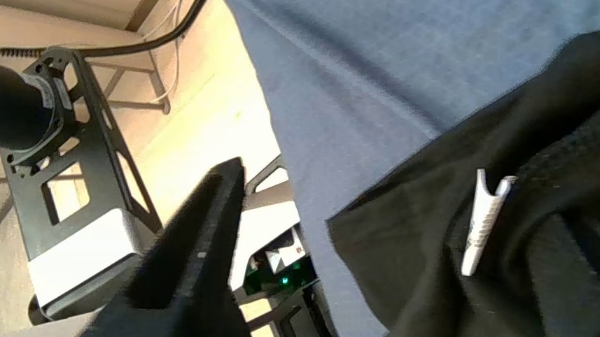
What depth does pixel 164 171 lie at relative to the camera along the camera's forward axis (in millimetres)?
1832

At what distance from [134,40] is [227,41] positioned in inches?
23.94

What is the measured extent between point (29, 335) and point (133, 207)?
0.19m

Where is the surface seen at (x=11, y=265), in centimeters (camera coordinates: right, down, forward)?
(-208.2, 70.7, 345.5)

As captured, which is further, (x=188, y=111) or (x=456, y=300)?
(x=188, y=111)

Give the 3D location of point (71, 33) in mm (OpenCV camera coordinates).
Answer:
(-878, -522, 1850)

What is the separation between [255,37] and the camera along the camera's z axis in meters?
0.33

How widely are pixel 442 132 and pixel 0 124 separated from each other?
0.49 metres

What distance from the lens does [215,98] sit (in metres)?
1.67

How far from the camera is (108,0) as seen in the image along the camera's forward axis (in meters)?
1.93

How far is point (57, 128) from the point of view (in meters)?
0.56

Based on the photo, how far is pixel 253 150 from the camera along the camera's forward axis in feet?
4.99

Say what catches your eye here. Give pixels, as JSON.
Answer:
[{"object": "small white label", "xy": [483, 224]}]

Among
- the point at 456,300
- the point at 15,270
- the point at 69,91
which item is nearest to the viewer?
the point at 456,300

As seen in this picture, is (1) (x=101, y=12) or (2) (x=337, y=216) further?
(1) (x=101, y=12)

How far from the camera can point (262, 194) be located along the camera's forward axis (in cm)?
93.9

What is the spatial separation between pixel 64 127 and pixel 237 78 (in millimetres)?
1073

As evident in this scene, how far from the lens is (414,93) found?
239 mm
